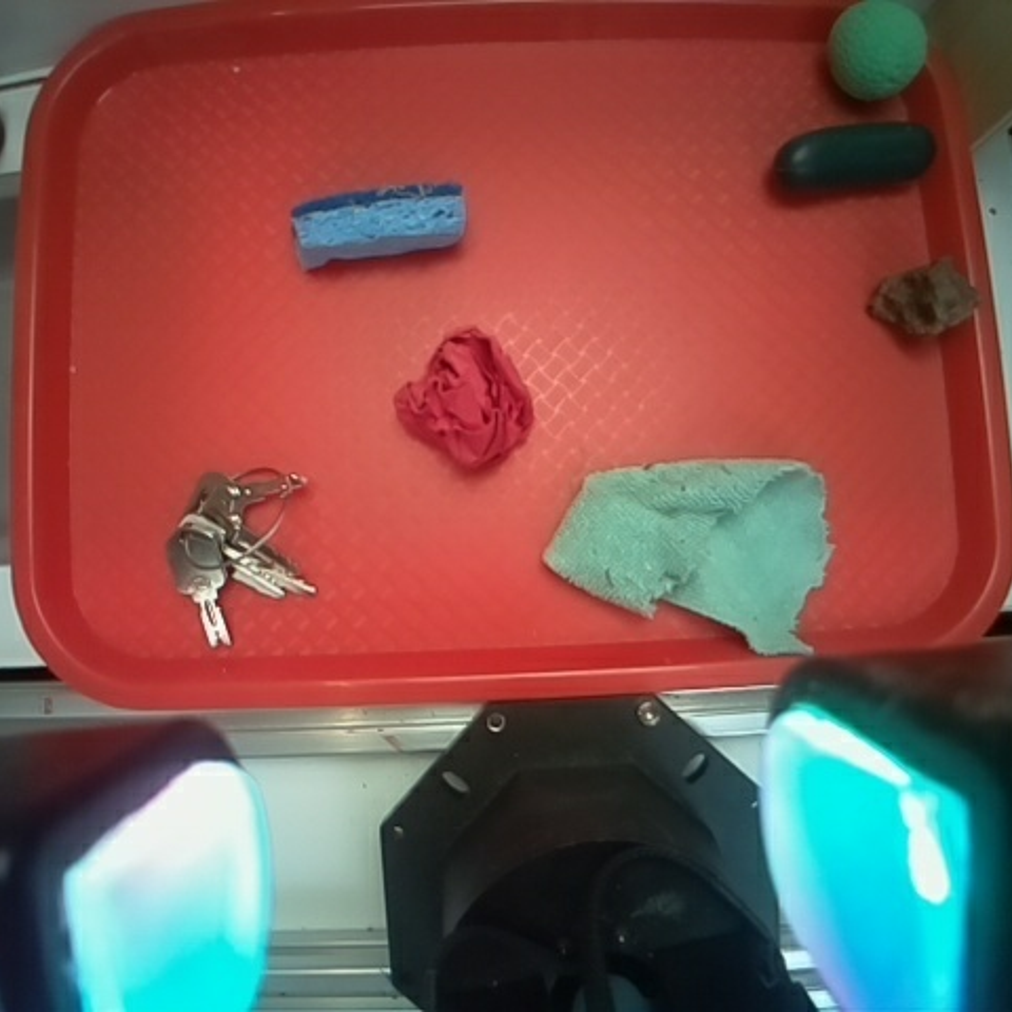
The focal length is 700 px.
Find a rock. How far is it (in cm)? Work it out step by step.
Location: (924, 300)
Edges: (876, 319), (972, 287)
Span in the image = √((972 - 876)² + (319 - 287)²) = 101 px
Real span ≈ 4.1 cm
Depth = focal length × real span / span in the image = 700 × 4.1 / 101 = 28.4 cm
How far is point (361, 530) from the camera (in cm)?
28.7
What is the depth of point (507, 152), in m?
0.298
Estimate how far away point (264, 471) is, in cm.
28.7
